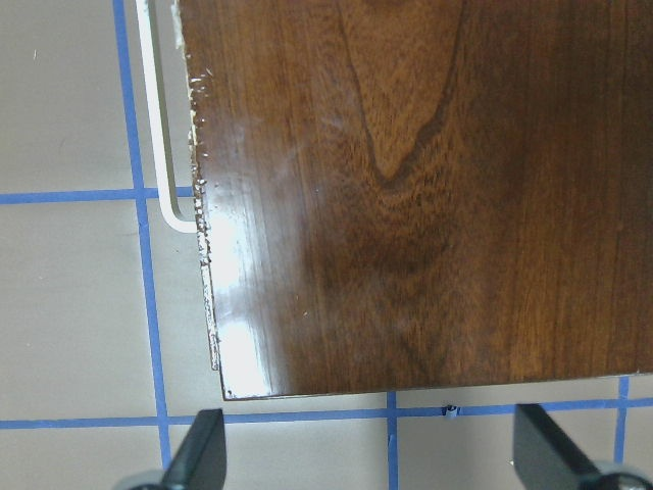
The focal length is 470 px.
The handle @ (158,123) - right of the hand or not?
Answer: no
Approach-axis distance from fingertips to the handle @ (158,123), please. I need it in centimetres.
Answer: 15.0
